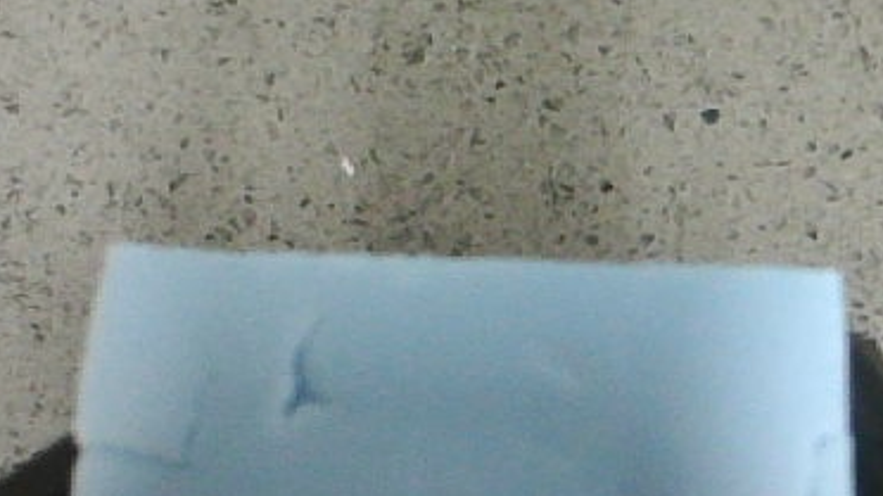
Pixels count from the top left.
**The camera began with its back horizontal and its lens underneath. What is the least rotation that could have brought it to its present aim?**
about 16°

